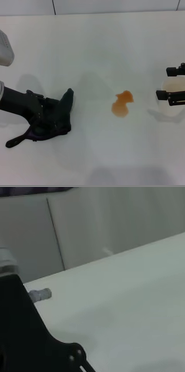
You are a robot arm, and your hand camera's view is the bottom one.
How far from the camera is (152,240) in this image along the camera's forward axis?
4.713 feet

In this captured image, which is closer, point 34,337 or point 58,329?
point 34,337

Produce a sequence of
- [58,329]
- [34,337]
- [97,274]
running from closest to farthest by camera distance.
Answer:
[34,337] → [58,329] → [97,274]

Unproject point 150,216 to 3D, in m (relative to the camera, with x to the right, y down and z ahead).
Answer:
(0.153, -0.165, 1.401)

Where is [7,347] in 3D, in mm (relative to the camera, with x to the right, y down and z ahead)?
(-56, 46, 369)

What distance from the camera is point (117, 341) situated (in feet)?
1.995

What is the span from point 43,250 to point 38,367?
1661 millimetres

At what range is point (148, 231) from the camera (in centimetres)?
144.2

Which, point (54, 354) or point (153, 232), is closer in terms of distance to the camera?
point (54, 354)

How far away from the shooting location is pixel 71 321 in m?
0.672

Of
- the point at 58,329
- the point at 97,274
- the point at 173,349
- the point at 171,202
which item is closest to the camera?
the point at 173,349

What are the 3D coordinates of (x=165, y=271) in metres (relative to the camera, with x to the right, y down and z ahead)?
(0.105, -0.012, 0.763)

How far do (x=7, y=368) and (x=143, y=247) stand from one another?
525mm

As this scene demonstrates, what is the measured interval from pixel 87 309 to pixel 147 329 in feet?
0.342

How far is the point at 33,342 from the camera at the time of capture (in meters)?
0.377

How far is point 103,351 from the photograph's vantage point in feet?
1.947

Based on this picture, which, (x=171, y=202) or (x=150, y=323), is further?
(x=171, y=202)

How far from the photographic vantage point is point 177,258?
2.626 feet

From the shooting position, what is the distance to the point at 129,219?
150.6 centimetres

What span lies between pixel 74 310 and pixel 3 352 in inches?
13.15

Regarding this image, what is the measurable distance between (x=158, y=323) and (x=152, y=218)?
805mm

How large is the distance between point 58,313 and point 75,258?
1264mm

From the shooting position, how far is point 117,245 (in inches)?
64.12
